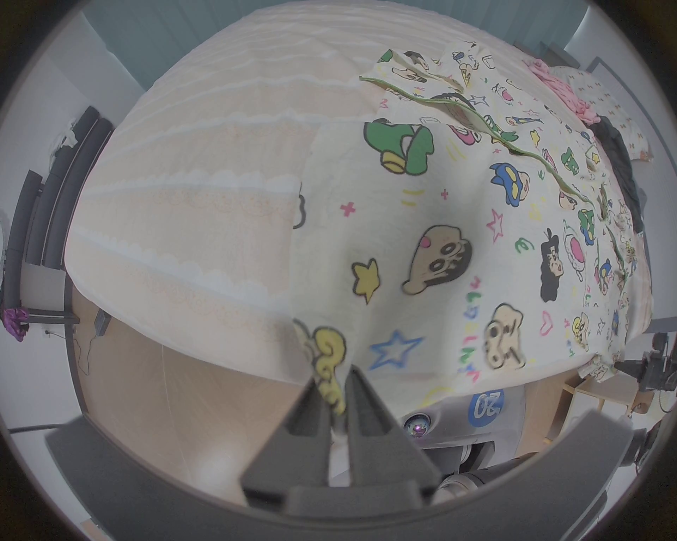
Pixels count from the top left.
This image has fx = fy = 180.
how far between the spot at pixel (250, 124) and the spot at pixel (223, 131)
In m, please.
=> I get 0.030 meters.
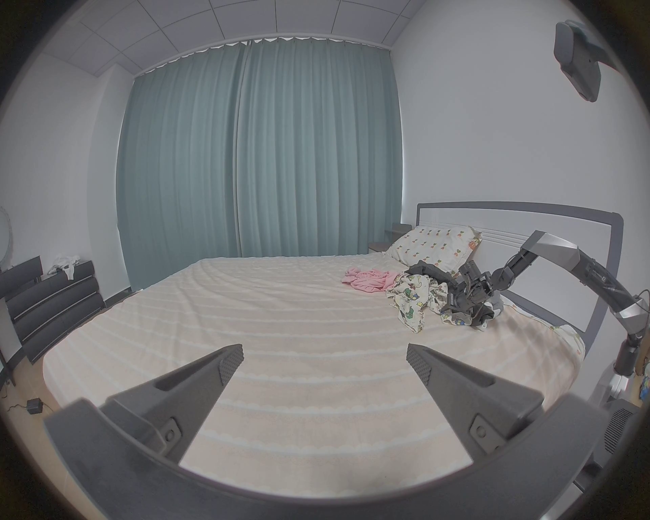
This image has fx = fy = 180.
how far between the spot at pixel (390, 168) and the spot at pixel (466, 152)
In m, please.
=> I get 0.912 meters.
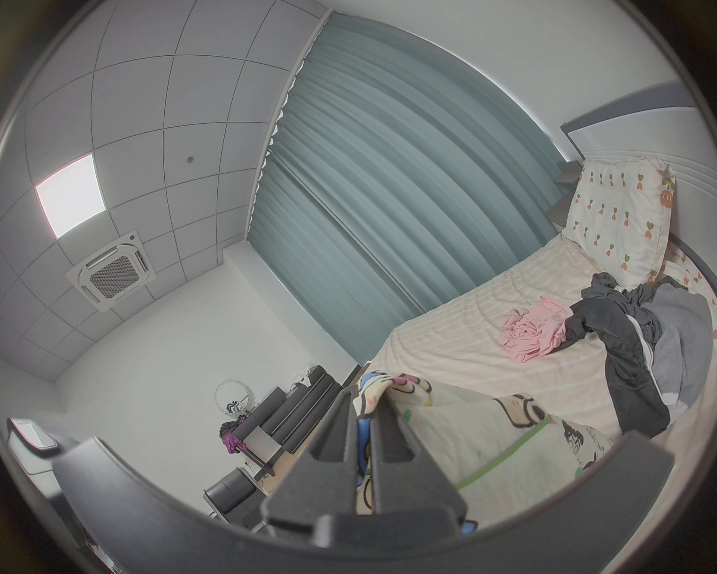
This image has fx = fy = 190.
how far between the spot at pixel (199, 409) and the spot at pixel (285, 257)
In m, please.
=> I get 2.487 meters.
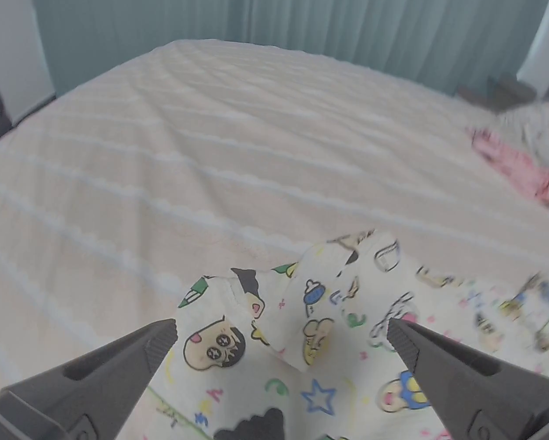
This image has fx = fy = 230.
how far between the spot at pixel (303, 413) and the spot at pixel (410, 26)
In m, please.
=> I get 1.511 meters.
